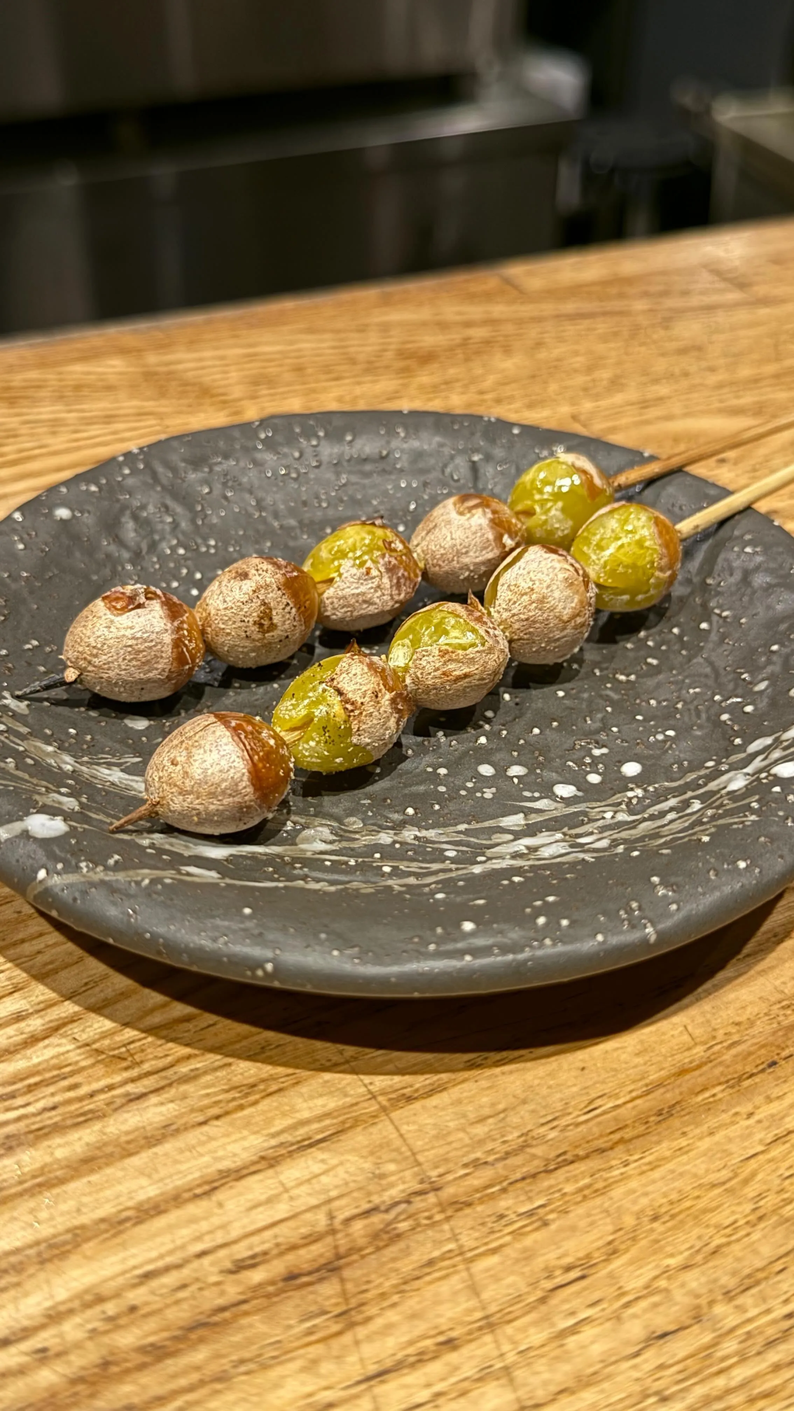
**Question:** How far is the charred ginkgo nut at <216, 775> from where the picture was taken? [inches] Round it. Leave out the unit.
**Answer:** 9

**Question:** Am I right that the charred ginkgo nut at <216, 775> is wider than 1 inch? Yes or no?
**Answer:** No

